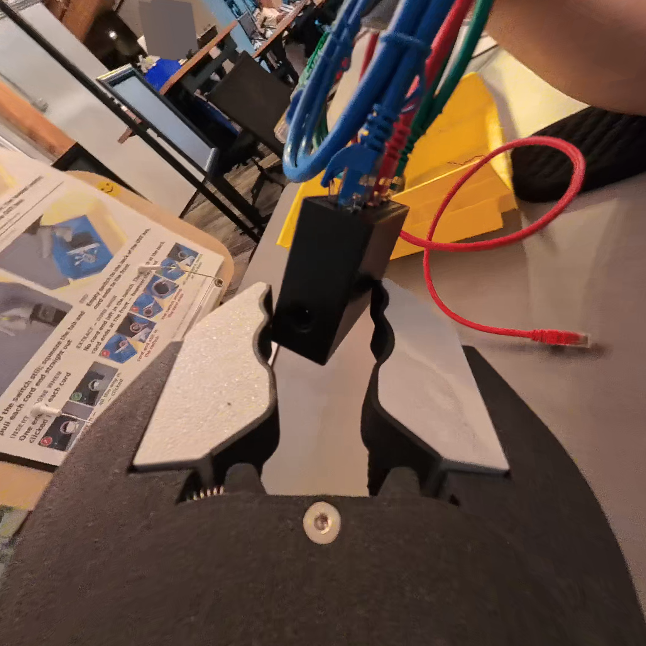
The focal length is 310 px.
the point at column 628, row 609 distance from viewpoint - 4.7 centimeters.
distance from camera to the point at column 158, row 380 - 8.0 centimeters.
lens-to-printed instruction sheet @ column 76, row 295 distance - 33.5 centimeters.
